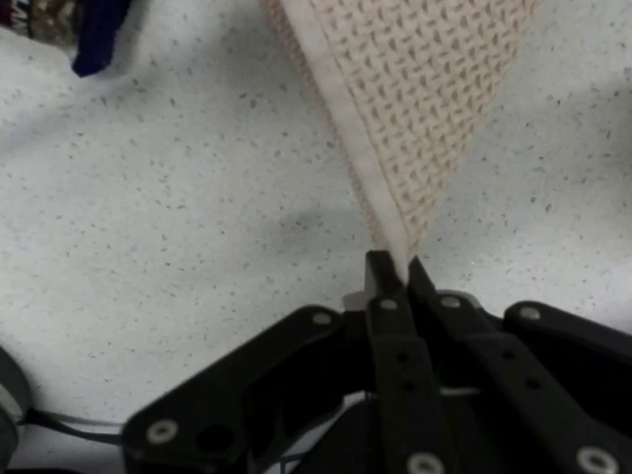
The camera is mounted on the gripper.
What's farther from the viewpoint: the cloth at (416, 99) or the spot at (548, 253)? spot at (548, 253)
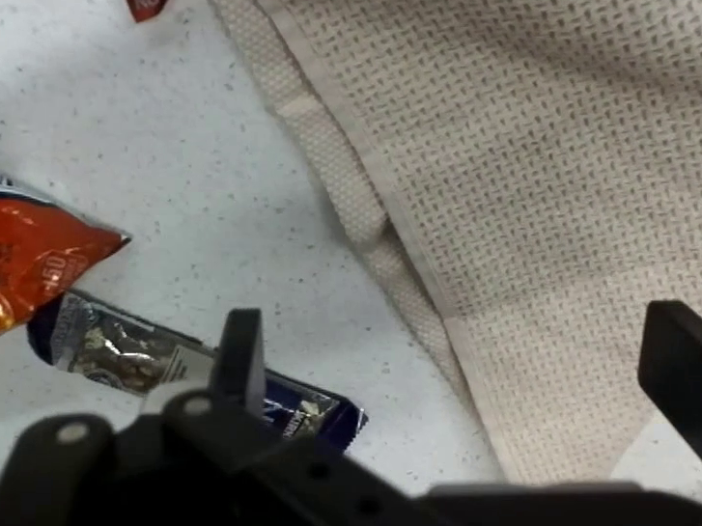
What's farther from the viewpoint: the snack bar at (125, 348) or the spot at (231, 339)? snack bar at (125, 348)
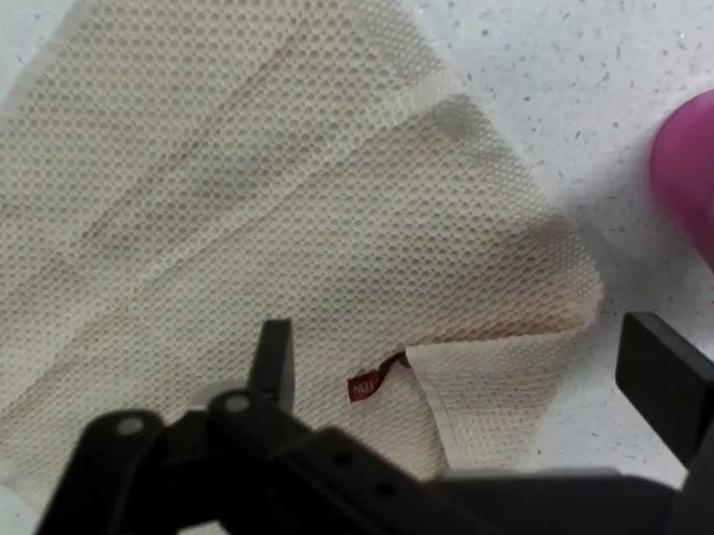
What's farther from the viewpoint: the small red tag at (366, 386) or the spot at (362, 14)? small red tag at (366, 386)
